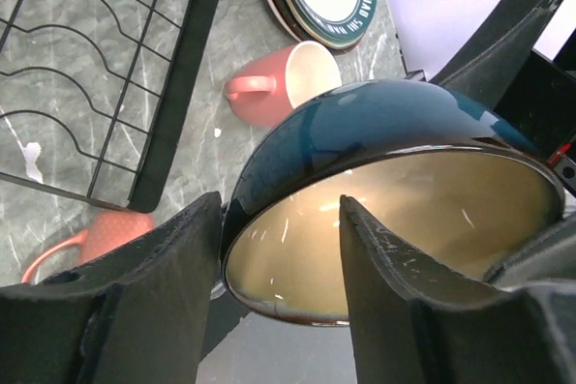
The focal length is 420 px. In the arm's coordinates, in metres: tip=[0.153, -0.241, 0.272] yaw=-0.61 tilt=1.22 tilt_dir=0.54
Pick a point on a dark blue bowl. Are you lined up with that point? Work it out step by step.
Dark blue bowl: at (373, 127)
Spot straight below the gripper: (41, 205)
Offset right in the image ≈ -0.009 m (measured parallel to the ground, though from here the point appears right of the landing spot)
Offset up in the image ≈ 0.021 m
Image right, in the arm's axes = (cos(yaw), sin(yaw)) = (cos(-0.61), sin(-0.61)) = (0.820, -0.573)
Image up, in the arm's axes = (-sin(yaw), cos(yaw)) = (0.573, 0.820)
Move = offset right × image right + offset up × image up = -0.009 × (0.820, -0.573) + 0.021 × (0.573, 0.820) = (0.005, 0.022) m
New position = tip + move = (0.153, -0.241) + (0.005, 0.022) = (0.158, -0.219) m
Distance to move = √(0.005² + 0.022²) = 0.023 m
Lined up (within 0.02 m)? 0.023 ≥ 0.02, so no
